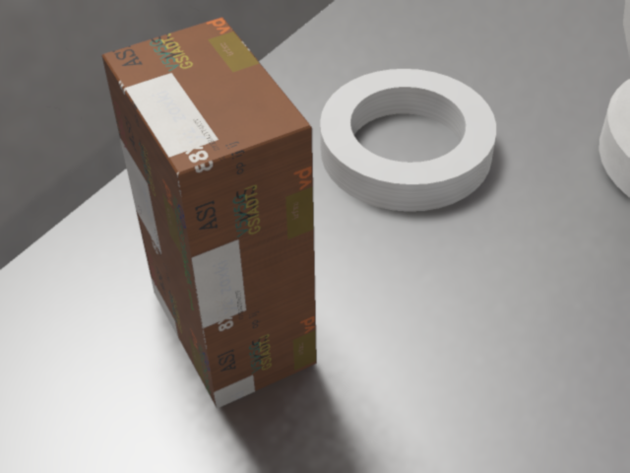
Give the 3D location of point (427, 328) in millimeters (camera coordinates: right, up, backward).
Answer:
(64, -52, -537)

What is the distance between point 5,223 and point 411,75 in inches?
15.50

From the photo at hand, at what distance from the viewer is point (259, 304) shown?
45.8 centimetres

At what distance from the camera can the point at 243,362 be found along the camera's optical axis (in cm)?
48.5

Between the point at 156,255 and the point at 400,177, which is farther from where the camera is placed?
the point at 400,177

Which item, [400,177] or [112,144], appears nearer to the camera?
[400,177]

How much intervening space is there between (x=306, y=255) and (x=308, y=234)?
0.015m

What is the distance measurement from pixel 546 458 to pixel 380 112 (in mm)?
277

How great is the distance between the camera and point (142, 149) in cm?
42.4

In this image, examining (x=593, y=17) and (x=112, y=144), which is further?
(x=112, y=144)

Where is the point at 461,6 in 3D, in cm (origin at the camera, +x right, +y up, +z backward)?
(11.7, 18.3, -75.2)

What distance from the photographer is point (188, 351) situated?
518mm

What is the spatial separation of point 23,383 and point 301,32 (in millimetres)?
355

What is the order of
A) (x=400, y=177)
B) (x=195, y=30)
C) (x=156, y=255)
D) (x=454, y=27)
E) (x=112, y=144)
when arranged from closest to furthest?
1. (x=195, y=30)
2. (x=156, y=255)
3. (x=400, y=177)
4. (x=454, y=27)
5. (x=112, y=144)

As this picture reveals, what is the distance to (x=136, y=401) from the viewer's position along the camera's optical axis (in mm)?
506

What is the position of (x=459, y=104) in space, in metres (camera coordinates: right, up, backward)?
(0.097, 0.088, -0.632)

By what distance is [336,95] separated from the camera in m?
0.641

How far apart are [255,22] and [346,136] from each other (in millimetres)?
441

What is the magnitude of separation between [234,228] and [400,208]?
0.206m

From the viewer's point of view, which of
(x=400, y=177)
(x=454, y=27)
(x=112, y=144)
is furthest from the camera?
(x=112, y=144)

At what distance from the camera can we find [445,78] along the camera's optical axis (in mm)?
652

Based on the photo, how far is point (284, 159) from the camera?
0.399 m

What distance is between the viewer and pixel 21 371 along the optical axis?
0.521 meters
